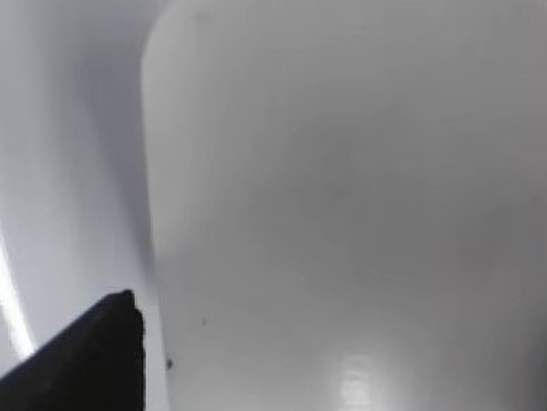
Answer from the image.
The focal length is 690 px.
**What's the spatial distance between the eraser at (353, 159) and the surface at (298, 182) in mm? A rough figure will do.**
9 millimeters

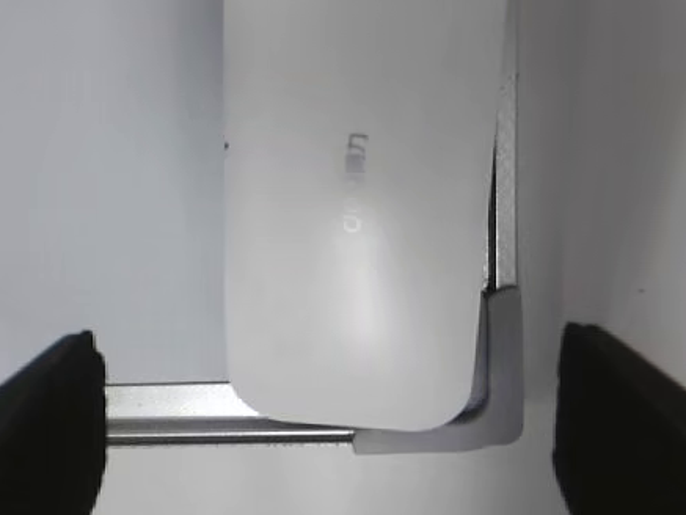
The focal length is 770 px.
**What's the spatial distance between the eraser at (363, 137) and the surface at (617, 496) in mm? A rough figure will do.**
99 millimeters

